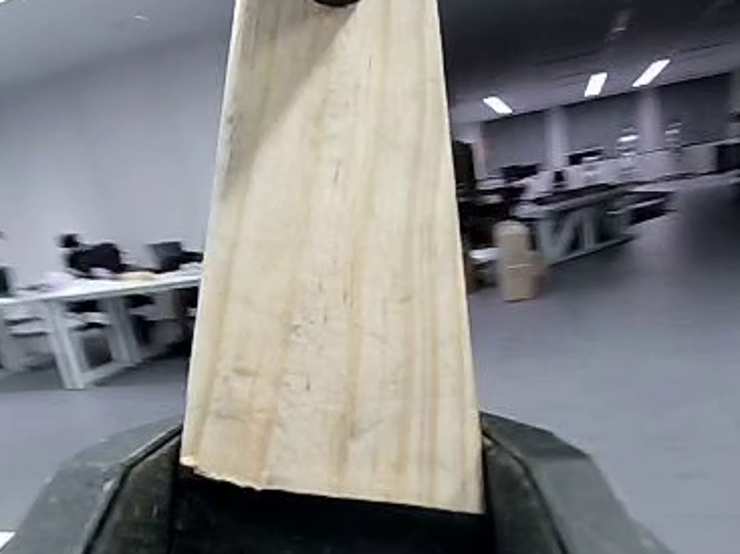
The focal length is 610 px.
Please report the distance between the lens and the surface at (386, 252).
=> around 0.091 m
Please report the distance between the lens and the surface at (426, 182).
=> around 0.097 m
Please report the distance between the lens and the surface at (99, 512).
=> around 0.060 m
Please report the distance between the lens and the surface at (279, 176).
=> around 0.097 m
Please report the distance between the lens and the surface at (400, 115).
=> around 0.102 m
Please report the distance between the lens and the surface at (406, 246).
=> around 0.092 m
